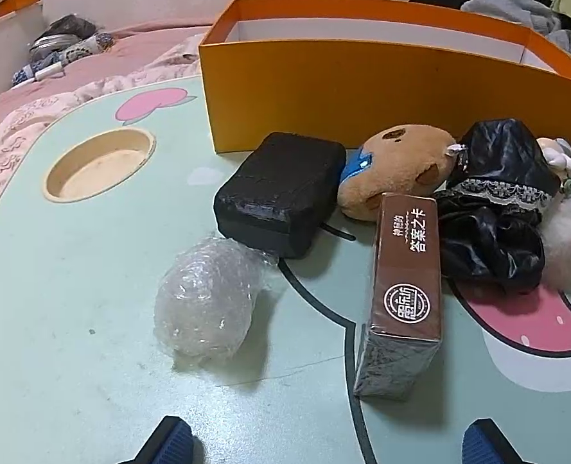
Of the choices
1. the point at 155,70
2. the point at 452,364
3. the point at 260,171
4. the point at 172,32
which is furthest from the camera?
the point at 172,32

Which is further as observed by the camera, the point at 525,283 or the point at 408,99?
the point at 408,99

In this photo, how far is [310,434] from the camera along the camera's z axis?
10.9 centimetres

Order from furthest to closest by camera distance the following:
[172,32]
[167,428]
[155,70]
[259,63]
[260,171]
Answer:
[172,32] > [155,70] > [259,63] > [260,171] > [167,428]

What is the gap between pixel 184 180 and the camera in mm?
209

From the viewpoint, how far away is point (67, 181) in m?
0.240

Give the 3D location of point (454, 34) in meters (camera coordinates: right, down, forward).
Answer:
(0.128, -0.168, 0.273)

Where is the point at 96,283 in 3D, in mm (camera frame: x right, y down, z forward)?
(-84, 19, 159)

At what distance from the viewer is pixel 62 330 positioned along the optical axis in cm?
14.2

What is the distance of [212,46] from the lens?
0.581ft

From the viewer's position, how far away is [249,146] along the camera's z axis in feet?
0.725

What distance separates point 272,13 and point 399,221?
0.766 feet

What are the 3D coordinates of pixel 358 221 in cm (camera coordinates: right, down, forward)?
(3.2, -0.5, 17.7)

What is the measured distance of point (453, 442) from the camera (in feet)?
0.336

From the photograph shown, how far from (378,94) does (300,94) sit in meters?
0.040

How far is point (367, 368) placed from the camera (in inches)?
4.04

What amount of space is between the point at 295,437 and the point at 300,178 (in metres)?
0.097

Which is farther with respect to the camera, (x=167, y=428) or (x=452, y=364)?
(x=452, y=364)

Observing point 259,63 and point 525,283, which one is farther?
point 259,63

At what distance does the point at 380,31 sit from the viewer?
0.912 ft

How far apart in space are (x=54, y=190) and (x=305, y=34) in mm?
211

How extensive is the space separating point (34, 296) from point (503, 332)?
20.4cm

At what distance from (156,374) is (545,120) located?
9.40 inches
